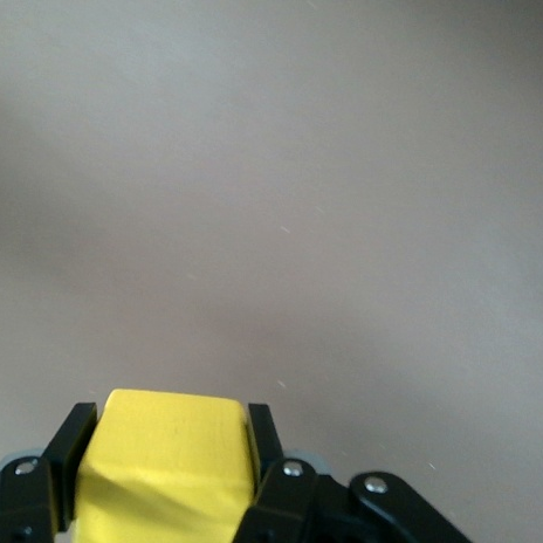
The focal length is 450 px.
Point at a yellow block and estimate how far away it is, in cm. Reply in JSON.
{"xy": [166, 473], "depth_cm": 12.0}
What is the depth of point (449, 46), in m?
0.36
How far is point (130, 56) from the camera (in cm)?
40.6
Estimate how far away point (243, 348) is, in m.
0.43
